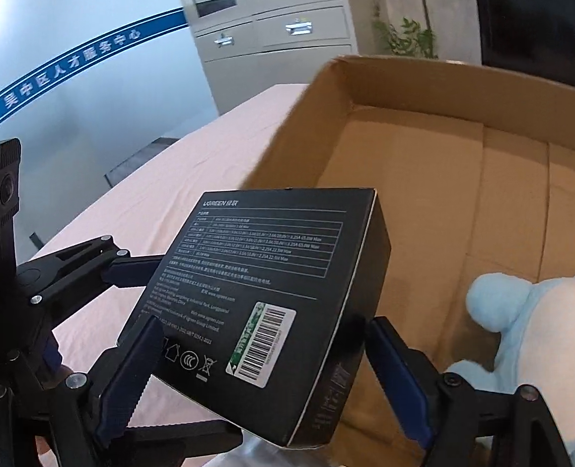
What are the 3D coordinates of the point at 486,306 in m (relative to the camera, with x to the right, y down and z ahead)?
(0.122, 0.044, 0.156)

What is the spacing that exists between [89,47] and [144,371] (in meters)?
1.315

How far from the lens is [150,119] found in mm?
1279

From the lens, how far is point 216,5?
102.1 cm

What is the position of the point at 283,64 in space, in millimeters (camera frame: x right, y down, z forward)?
(-5, -648, 1056)

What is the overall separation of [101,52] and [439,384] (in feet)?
4.523

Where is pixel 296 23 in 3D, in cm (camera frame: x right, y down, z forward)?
(4.7, -75.0, 91.7)

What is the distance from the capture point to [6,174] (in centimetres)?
11.3

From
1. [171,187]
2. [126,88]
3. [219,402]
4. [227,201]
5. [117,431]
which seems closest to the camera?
[117,431]

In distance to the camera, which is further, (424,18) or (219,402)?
(424,18)

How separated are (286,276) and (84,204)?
4.954ft

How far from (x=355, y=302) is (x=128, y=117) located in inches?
56.24

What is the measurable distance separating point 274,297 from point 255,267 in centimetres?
1.6

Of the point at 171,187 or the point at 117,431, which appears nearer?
the point at 117,431

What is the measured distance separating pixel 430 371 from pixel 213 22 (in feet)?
4.652

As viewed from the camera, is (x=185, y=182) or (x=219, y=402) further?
(x=185, y=182)

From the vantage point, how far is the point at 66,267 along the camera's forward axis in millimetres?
141

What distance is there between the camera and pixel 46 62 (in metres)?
0.745

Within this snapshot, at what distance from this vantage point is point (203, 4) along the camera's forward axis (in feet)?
3.415

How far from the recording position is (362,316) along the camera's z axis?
0.116m

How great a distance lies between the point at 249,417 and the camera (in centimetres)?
8.8

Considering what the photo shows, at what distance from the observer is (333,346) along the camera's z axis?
0.095 meters

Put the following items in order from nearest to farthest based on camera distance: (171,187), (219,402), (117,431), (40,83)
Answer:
(117,431)
(219,402)
(171,187)
(40,83)
